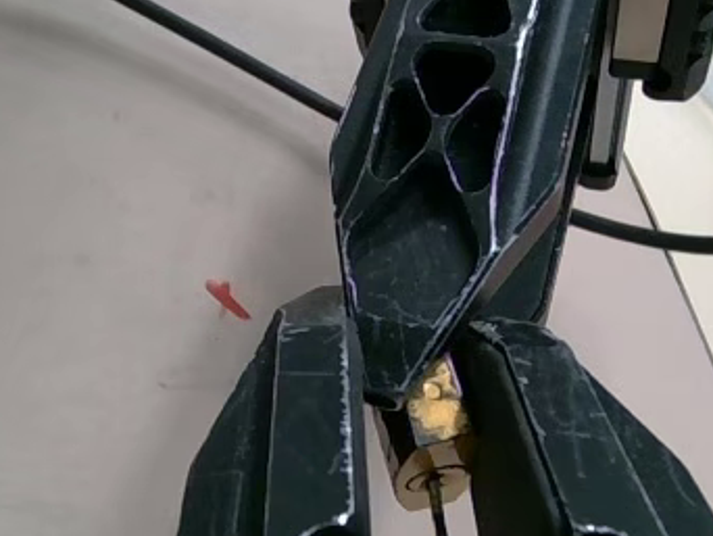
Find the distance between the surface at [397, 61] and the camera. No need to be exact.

105 millimeters

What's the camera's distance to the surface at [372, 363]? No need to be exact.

89 millimeters

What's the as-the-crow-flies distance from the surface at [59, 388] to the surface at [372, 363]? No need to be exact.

130 millimeters

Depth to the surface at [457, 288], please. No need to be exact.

93 millimeters

